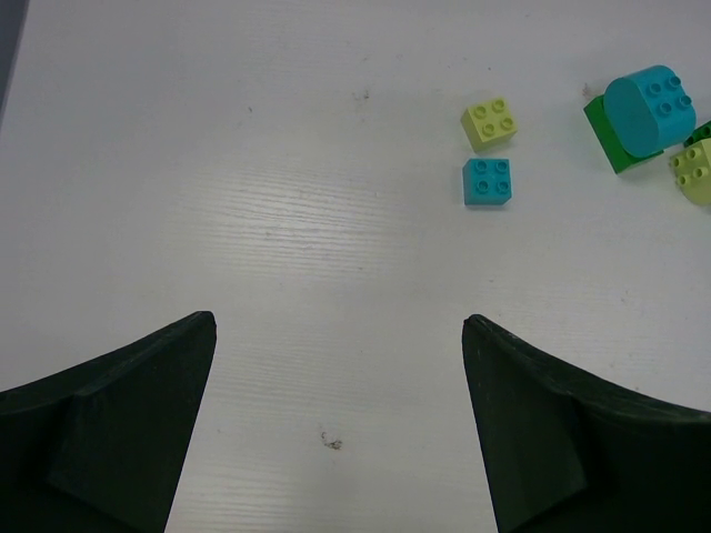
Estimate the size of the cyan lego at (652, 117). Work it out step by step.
Actual size ≈ 5.8 cm
Endpoints: (635, 74), (665, 148)
Size in pixels = √((665 − 635)² + (148 − 74)²) = 80 px
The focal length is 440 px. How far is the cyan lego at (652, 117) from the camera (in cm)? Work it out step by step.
Distance from the camera = focal length × actual size / size in pixels = 440 × 5.8 / 80 = 31.9 cm
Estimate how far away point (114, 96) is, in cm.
34.7
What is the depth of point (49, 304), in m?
0.318
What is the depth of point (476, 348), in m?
0.131
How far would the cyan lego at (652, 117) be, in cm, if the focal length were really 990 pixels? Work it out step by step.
Distance from the camera = focal length × actual size / size in pixels = 990 × 5.8 / 80 = 71.8 cm
